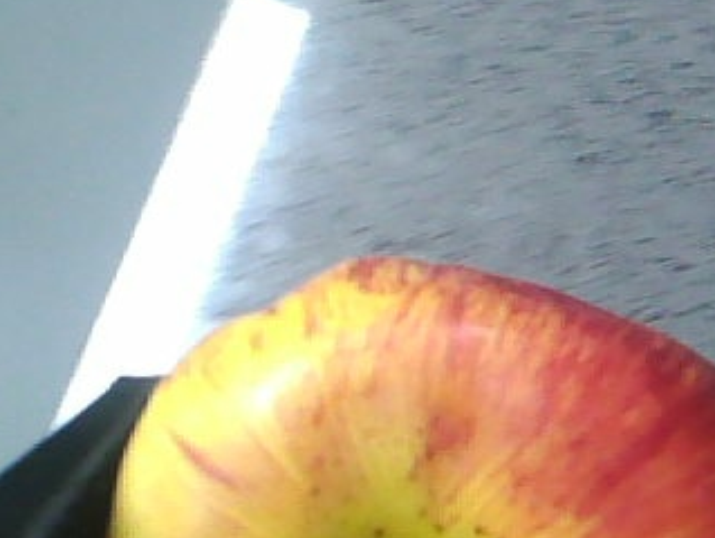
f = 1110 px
* **the surface at [350, 216] depth from viewpoint (centimetres):** 27.4
* **the surface at [296, 368] camera range (centimetres):** 9.6
* **viewer distance to the surface at [225, 113] (centimetres):** 28.7
* **estimated 3D distance, the surface at [75, 261] to the surface at [296, 368] (centimetres):** 120.5
* **closer to viewer the surface at [294, 108] vs the surface at [75, 261]:** surface at [294, 108]
* **depth to the surface at [595, 54] (centimetres):** 26.8
* **line length the surface at [254, 263] to the surface at [294, 108] (centimetres):** 4.1
